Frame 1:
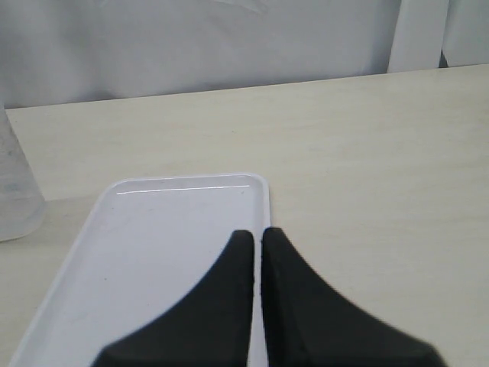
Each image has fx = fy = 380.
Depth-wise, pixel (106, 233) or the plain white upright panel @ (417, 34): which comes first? Pixel (106, 233) is in front.
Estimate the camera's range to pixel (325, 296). 7.6 cm.
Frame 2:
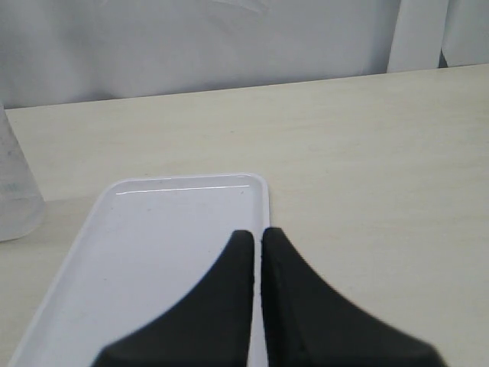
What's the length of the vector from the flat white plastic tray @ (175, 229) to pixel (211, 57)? It's about 39.1 cm.
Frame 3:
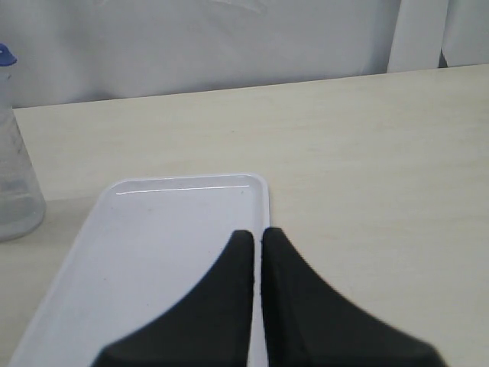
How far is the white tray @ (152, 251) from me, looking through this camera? Maybe 37.4 cm.
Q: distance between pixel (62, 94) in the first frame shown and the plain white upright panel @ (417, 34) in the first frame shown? Close to 65.1 cm.
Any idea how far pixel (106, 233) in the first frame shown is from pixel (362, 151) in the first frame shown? I'd say 32.9 cm.
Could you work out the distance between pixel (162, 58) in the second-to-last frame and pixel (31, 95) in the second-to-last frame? Best guess: 26.1 cm.
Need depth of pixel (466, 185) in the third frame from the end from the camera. It's roughly 42.1 cm from the lens.
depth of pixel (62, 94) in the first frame Roughly 71.7 cm from the viewpoint.
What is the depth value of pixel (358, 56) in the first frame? Its depth is about 69.2 cm.
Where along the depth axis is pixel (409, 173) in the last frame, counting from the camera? It's roughly 44.6 cm from the lens.
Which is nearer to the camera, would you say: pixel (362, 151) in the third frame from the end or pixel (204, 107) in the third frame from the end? Pixel (362, 151) in the third frame from the end is closer to the camera.
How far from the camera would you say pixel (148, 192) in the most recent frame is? Maybe 45.7 cm.
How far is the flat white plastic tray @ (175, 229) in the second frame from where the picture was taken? Maybe 39.8 cm.
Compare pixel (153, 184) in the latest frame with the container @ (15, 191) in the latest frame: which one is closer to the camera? The container @ (15, 191) in the latest frame, I think.
